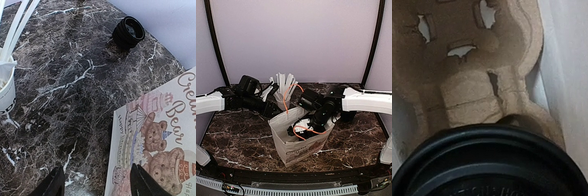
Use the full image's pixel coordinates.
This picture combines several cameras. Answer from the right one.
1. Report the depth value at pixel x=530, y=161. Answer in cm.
8.3cm.
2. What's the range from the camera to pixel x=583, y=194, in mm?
It's about 92mm away.
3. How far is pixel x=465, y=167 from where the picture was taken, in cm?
It's 7.7cm away.
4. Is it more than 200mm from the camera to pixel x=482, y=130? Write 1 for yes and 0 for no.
0
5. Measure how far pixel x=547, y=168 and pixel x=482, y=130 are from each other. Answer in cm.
Roughly 2.5cm.
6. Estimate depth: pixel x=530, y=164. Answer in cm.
Maybe 8.2cm.
